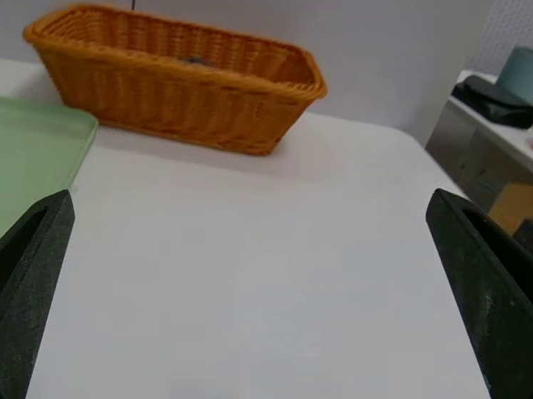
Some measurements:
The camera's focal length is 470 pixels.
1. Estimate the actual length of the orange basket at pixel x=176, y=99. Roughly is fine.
Roughly 26 cm
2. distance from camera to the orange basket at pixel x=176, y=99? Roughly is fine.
Roughly 44 cm
